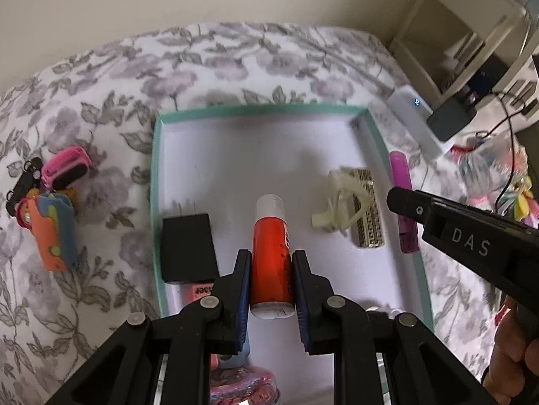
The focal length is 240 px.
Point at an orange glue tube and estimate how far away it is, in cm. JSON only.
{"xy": [270, 272], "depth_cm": 10.2}
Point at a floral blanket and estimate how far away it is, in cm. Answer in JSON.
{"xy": [98, 110], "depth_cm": 22.4}
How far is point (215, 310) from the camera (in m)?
0.073
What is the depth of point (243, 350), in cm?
15.2
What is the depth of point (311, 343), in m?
0.065
